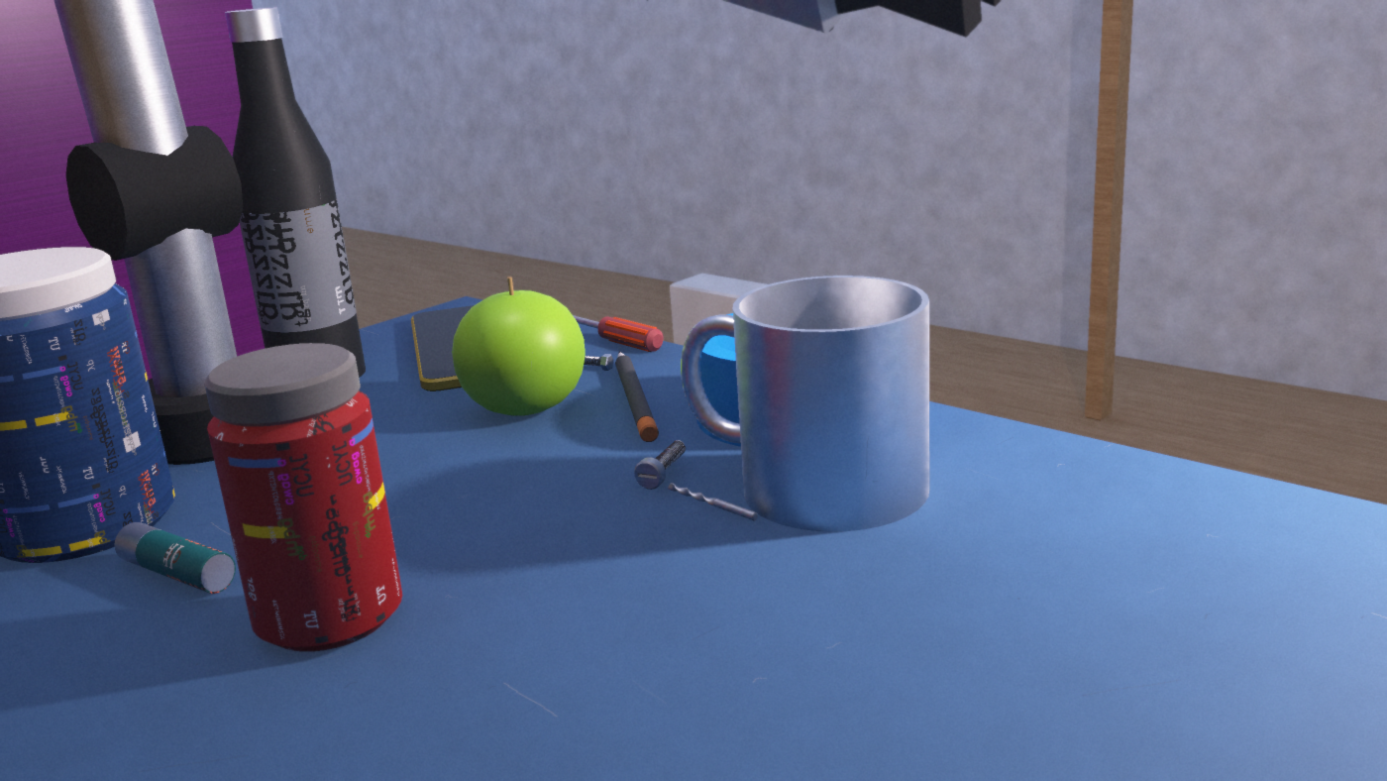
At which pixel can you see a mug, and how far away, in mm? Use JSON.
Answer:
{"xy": [825, 399], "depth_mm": 528}

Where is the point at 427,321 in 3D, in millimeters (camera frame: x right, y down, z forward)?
(-191, -49, 881)

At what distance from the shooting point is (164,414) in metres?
0.67

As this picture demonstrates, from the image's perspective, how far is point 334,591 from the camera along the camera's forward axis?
0.47 m

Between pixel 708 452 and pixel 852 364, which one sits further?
pixel 708 452

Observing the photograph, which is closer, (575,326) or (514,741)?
(514,741)

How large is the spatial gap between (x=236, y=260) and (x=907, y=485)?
0.78m

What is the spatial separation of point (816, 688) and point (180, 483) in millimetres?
389

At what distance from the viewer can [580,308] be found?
3.64 m

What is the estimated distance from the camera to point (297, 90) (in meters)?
4.92

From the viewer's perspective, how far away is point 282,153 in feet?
2.41

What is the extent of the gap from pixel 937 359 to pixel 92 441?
259.3 cm

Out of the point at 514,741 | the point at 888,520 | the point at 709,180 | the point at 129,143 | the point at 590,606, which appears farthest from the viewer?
the point at 709,180

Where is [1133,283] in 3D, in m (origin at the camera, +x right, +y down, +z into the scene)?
(1.024, -0.248, 2.856)

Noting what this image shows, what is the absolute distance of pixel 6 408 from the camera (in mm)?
543

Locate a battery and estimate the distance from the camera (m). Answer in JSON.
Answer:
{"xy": [175, 557], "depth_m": 0.537}

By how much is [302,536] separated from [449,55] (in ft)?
13.19

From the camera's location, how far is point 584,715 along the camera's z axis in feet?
1.42

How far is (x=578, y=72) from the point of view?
12.618ft
